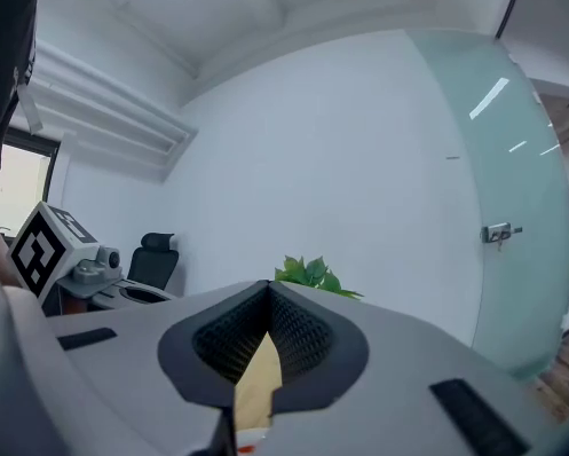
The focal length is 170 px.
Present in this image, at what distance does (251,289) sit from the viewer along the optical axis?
103mm

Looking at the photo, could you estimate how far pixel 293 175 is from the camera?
3.224ft

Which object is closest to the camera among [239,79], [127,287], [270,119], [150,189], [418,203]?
[127,287]

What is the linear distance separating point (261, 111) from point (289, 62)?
512mm

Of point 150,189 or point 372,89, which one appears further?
point 150,189

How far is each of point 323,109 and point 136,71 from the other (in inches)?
75.06

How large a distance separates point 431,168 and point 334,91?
736 mm

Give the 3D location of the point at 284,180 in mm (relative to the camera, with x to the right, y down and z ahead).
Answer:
(2, -284, 1004)

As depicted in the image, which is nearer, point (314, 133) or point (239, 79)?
point (314, 133)

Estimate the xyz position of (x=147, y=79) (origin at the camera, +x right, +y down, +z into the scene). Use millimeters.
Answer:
(-1426, -1490, 1054)

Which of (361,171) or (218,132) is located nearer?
(361,171)

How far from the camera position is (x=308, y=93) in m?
0.939

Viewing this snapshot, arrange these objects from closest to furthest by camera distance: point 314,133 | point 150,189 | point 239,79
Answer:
point 314,133 → point 239,79 → point 150,189

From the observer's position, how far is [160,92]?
48.78 inches

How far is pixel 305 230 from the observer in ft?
3.131

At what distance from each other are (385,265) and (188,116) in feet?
6.994

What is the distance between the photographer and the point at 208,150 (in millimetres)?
1267

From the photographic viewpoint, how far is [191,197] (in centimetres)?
131.8

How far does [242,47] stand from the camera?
1264 millimetres

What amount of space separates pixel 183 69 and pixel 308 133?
6.846 ft

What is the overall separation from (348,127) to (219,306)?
41.75 inches

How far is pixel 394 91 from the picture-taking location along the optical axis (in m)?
0.733

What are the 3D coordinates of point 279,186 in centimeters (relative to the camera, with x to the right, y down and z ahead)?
(-2.7, -25.2, 101.6)
